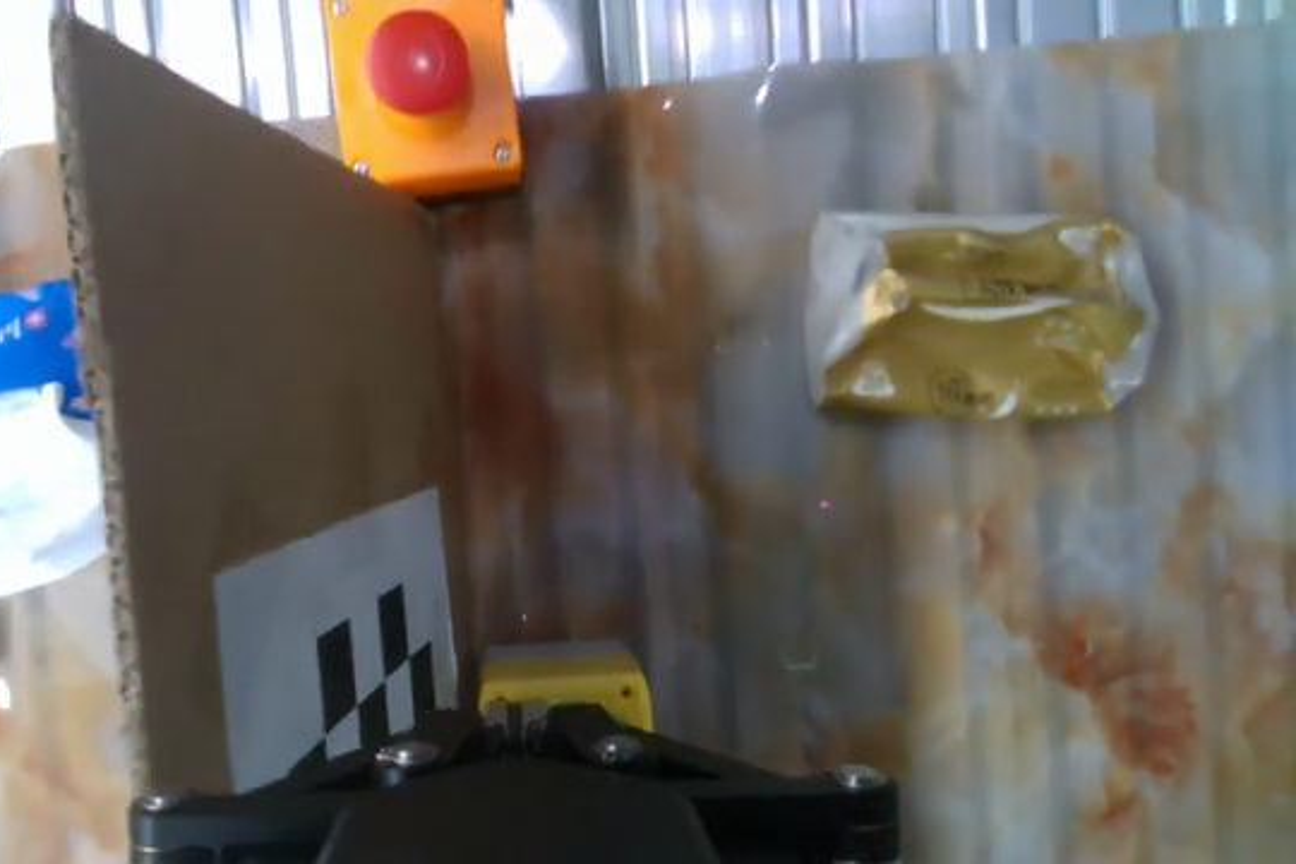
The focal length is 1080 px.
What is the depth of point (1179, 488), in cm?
51.9
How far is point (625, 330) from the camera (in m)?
0.508
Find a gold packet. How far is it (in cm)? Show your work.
Pixel: (978, 315)
Endpoints: (807, 315), (1155, 319)
Span in the image = √((1155 - 807)² + (319 - 315)²) = 348 px
True span ≈ 15.1 cm
Distance = focal length × true span / span in the image = 1080 × 15.1 / 348 = 46.9 cm
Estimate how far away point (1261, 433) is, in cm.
51.9
